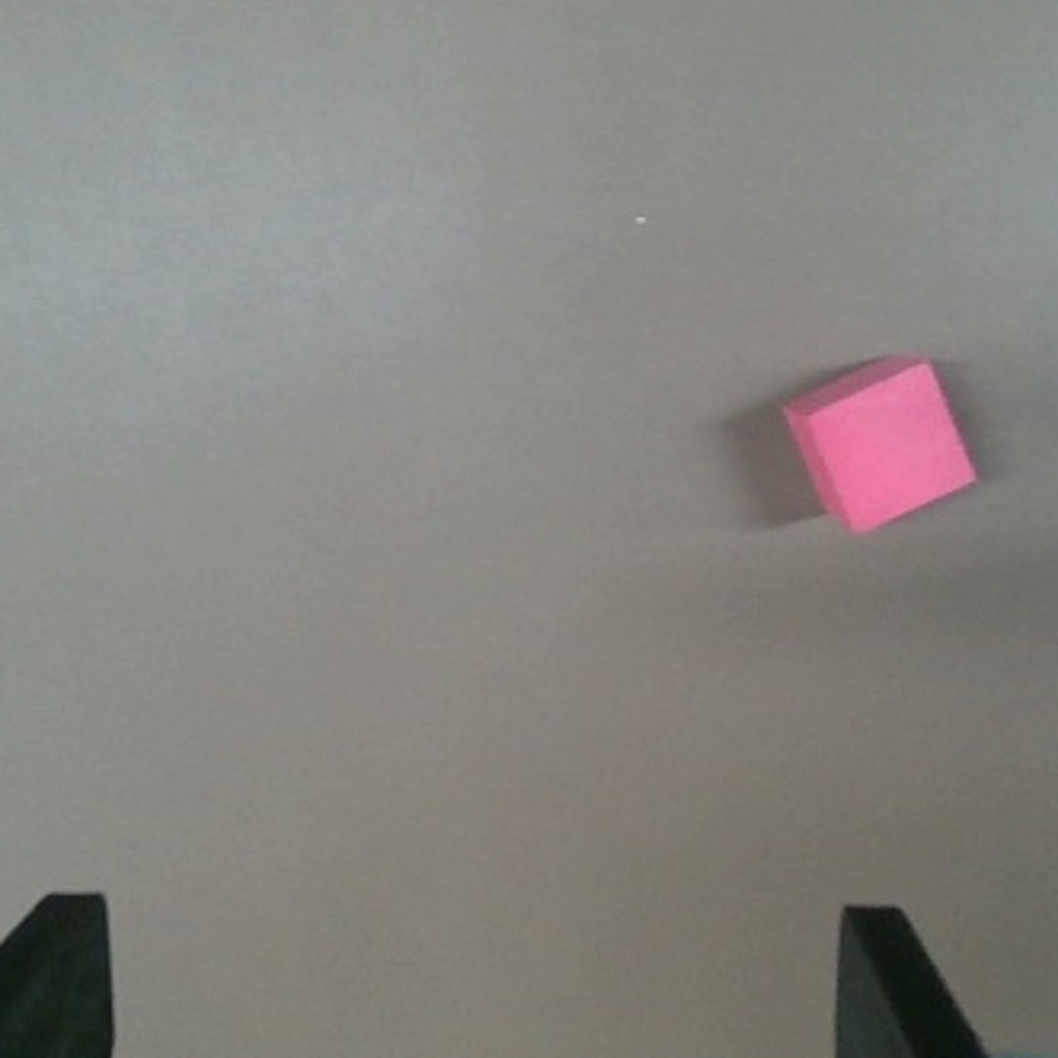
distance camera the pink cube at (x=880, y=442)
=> ~55.0 centimetres
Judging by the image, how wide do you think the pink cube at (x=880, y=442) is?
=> ~6.5 centimetres
